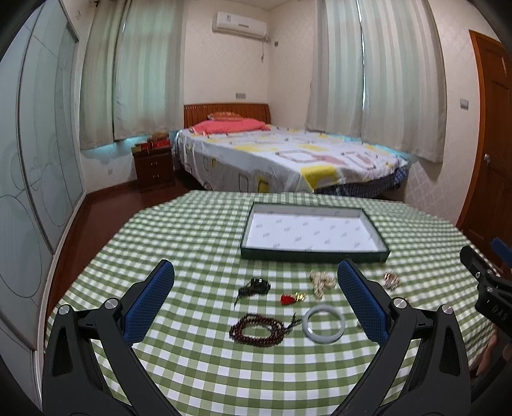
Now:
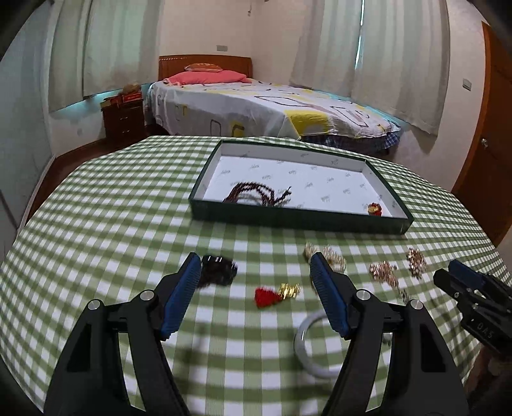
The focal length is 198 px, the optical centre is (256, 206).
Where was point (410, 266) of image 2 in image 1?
[385, 283]
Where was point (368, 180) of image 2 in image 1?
[363, 224]
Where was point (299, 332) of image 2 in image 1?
[305, 318]
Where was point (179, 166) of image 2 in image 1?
[224, 221]
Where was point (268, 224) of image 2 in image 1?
[288, 261]
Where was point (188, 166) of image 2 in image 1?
[231, 222]
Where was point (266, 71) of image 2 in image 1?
[283, 116]
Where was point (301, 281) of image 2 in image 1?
[307, 292]
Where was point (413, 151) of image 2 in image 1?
[422, 181]
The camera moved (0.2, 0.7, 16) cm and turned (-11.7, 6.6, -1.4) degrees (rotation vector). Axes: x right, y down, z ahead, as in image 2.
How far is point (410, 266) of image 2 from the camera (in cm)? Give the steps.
Match in image 1: (385, 283)
Lens distortion: too large to triangulate
Depth by eye ≈ 20.2 cm
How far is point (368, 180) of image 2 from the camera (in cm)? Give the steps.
Match in image 1: (363, 224)
Lens distortion: too large to triangulate
Depth by eye ≈ 37.9 cm
